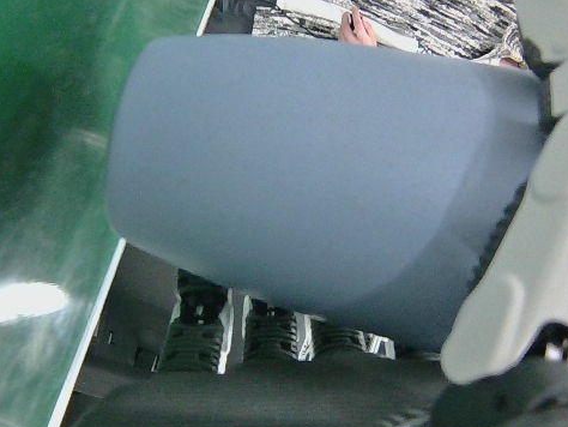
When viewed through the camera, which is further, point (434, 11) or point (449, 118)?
point (434, 11)

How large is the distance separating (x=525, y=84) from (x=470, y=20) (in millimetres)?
1352

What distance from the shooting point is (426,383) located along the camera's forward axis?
0.345 ft

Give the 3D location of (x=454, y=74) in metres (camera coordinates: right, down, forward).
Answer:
(0.040, -0.032, 0.129)

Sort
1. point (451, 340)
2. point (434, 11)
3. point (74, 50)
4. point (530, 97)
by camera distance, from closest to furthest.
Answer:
point (451, 340)
point (530, 97)
point (74, 50)
point (434, 11)

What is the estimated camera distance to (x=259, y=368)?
112mm

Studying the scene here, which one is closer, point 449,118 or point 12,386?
point 449,118

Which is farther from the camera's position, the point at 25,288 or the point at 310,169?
the point at 25,288

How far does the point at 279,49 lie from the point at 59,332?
148 mm

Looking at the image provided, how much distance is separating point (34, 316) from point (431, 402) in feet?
0.508

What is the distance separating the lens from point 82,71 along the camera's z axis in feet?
0.640

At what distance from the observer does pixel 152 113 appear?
0.129 m

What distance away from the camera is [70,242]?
0.687 ft

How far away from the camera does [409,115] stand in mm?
123

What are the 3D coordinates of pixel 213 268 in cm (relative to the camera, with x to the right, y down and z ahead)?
(-1.8, 1.4, 14.6)

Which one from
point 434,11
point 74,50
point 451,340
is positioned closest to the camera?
point 451,340

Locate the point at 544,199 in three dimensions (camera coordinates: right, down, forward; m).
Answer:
(0.041, -0.002, 0.088)

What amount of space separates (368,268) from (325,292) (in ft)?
0.050

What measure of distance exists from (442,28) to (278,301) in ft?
4.347

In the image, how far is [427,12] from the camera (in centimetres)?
132.1

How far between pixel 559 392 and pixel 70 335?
0.190m

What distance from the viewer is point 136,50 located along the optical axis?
8.64 inches

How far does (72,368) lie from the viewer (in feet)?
0.739
